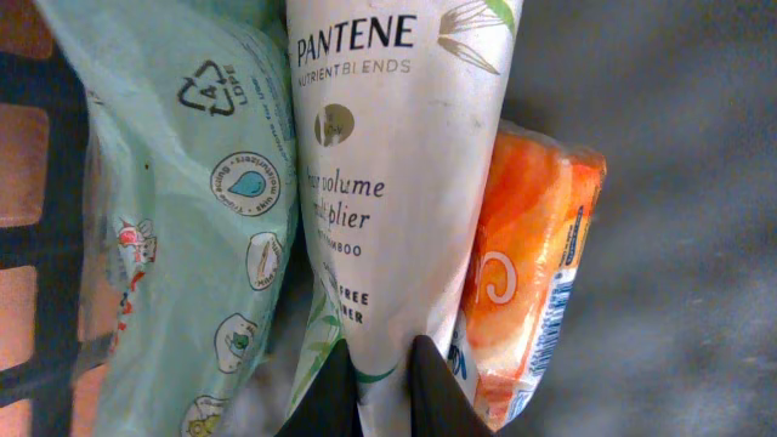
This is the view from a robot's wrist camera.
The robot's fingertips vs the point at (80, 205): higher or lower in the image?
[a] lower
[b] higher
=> [a]
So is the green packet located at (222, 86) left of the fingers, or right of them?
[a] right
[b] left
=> [b]
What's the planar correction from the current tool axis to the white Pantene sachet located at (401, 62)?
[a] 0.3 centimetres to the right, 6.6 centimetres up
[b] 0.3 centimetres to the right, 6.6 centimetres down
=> [a]
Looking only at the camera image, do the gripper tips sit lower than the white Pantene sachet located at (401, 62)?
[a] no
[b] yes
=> [b]
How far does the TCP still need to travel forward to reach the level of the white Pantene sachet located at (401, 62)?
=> 1.2 centimetres
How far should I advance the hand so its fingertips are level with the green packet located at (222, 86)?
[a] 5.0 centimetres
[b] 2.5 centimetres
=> [b]
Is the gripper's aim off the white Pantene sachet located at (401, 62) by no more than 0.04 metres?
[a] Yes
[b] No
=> [b]
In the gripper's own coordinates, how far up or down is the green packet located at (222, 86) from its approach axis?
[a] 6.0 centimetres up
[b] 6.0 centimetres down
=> [a]
